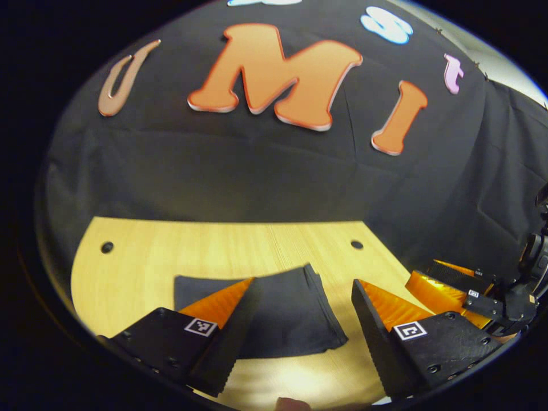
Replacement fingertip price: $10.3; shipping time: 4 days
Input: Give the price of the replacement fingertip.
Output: The replacement fingertip costs $10.3.
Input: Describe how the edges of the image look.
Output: The image has a wide fisheye look, with curved distortion and dark corners around the edges.
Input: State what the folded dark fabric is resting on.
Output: The folded dark fabric is resting on a pale wooden surface.
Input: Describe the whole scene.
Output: A gripper with orange fingertips and black mounts reaches toward a pale wooden surface with a dark folded cloth on it. Behind it hangs a black fabric backdrop decorated with colourful letters, including a large orange M. Part of another device with orange tips is visible at the right.
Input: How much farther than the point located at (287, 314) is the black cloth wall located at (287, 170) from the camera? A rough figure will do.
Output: The black cloth wall located at (287, 170) is farther by 6 inches.
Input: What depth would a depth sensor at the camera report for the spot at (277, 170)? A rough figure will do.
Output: Approximately 19 inches.
